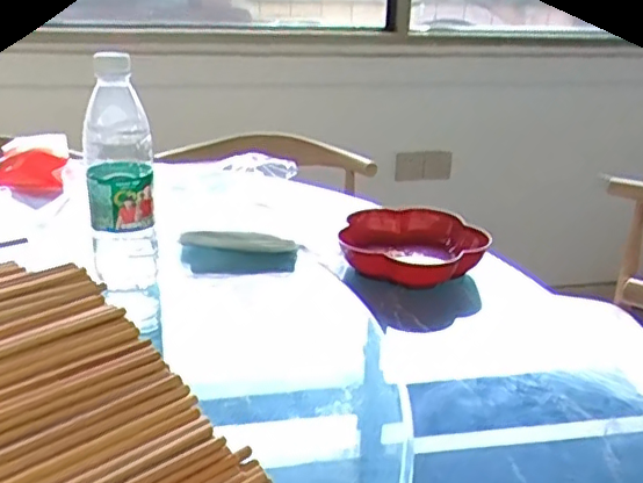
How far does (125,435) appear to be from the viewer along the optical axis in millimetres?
416

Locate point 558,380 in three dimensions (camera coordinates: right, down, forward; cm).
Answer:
(21.0, 12.3, 60.9)

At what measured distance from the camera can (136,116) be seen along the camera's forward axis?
0.661 metres

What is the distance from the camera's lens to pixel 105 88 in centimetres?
65.3

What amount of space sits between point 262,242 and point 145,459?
396 millimetres

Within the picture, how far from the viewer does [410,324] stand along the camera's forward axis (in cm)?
73.4

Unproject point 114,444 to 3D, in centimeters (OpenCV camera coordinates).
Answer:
(-12.4, 12.1, 41.1)

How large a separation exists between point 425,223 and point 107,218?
412 mm

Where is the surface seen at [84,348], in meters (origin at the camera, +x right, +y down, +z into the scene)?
(-0.166, 0.075, 0.480)

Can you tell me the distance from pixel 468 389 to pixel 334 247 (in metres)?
0.307

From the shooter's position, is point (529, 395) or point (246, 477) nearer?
point (246, 477)

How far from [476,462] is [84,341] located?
298 millimetres

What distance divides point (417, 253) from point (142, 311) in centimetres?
35.1

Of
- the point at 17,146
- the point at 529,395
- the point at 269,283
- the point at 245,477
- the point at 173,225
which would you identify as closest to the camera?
the point at 245,477

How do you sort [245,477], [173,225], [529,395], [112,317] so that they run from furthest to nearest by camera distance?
[173,225] > [529,395] > [112,317] > [245,477]

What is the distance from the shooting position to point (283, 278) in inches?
32.76

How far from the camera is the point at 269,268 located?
797 mm

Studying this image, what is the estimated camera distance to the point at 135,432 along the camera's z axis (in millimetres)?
419

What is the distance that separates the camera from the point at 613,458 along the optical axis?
520mm

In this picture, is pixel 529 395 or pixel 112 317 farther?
pixel 529 395

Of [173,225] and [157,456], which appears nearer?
[157,456]

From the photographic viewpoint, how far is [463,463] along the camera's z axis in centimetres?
50.9

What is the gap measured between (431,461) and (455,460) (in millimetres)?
20
